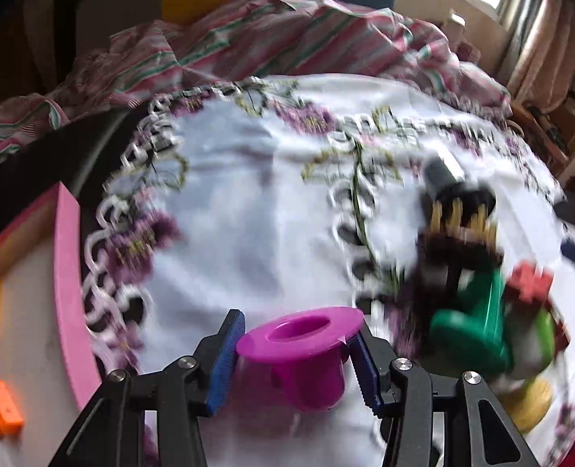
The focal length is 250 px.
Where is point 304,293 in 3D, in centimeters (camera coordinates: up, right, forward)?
(-3.4, 0.9, 13.7)

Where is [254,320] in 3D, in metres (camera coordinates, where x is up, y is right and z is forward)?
(-0.047, -0.018, 0.126)

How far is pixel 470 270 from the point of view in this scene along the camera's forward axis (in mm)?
123

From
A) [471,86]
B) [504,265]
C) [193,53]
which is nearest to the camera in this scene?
[504,265]

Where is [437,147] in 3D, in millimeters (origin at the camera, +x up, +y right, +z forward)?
(105, 176, 239)

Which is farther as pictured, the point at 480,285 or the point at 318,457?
the point at 480,285

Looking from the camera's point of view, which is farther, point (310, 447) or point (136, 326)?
point (136, 326)

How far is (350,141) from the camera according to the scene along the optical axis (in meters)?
0.22

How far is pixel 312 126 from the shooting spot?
0.23 meters

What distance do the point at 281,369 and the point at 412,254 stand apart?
0.12 meters

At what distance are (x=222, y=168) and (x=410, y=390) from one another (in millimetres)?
185

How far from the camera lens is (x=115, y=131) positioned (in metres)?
0.22

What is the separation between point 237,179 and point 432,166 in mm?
162

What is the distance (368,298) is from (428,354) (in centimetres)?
5.5

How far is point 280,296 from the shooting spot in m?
0.14

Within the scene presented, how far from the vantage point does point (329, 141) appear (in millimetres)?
217

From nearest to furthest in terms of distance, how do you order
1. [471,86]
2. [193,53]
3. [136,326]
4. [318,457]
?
[318,457]
[136,326]
[471,86]
[193,53]

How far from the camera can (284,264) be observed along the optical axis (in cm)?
14.6

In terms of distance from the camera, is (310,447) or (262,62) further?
(262,62)

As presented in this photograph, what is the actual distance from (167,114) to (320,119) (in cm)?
16.8

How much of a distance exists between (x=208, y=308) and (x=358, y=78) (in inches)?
13.35

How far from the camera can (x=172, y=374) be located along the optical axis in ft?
0.21

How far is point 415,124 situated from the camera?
26.0 cm
